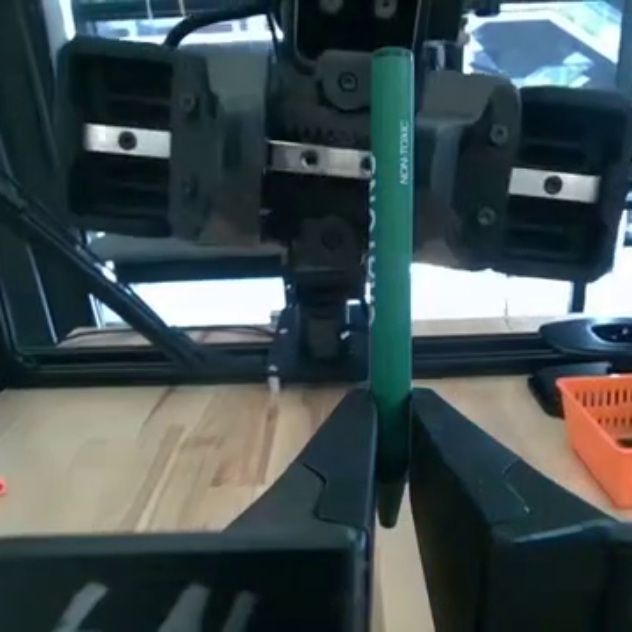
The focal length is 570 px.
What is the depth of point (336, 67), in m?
0.187
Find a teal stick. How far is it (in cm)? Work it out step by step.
Pixel: (394, 72)
Endpoints: (388, 525), (393, 48)
Span in pixels = sqrt((393 - 388)**2 + (525 - 48)**2) = 477 px
Actual span ~ 8.2 cm
Distance from the camera = focal length * actual span / span in pixels = 570 * 8.2 / 477 = 9.8 cm
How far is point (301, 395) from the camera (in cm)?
59.3
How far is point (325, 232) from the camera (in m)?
0.207
